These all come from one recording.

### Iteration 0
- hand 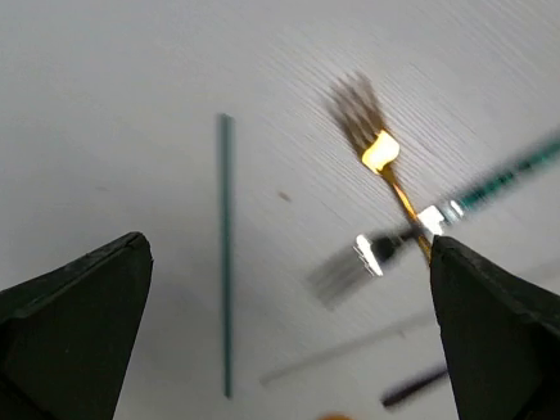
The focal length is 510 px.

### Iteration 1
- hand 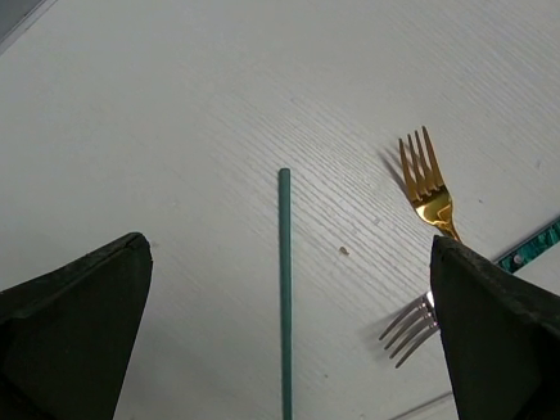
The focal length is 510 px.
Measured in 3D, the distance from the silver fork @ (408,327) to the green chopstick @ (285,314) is 3.2 inches.
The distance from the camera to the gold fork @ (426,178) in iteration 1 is 13.2 inches.
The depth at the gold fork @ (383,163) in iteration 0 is 13.2 inches.
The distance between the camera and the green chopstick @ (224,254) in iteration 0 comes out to 13.4 inches.
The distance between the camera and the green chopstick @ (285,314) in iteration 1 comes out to 12.7 inches.
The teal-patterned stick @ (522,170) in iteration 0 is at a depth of 13.2 inches.
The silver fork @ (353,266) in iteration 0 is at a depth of 13.4 inches.
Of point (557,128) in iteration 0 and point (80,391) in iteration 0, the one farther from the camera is point (557,128) in iteration 0.
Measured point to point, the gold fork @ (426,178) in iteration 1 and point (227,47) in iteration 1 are 6.3 inches apart.
